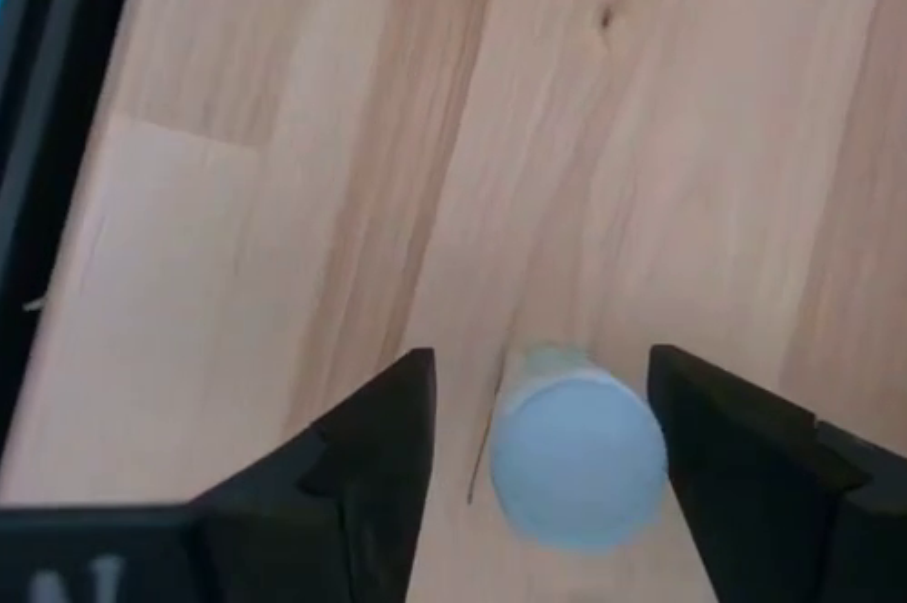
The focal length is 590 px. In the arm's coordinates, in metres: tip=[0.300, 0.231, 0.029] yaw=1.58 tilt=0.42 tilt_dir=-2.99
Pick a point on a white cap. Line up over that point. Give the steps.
White cap: pixel (577, 453)
Going straight down, the gripper lands at: (545, 378)
Offset right in the image ≈ 0.004 m
Offset up in the image ≈ -0.009 m
Image right, in the arm's axes = (cos(yaw), sin(yaw)) = (cos(1.58), sin(1.58)) = (-0.009, 1.000)
Image up, in the arm's axes = (-sin(yaw), cos(yaw)) = (-1.000, -0.009)
Move = offset right × image right + offset up × image up = 0.004 × (-0.009, 1.000) + (-0.009) × (-1.000, -0.009) = (0.009, 0.004) m
Target = tip + move = (0.300, 0.231) + (0.009, 0.004) = (0.309, 0.235) m
Distance to move = √(0.009² + 0.004²) = 0.010 m
Lined up already (within 0.02 m)? 0.010 < 0.02, so yes
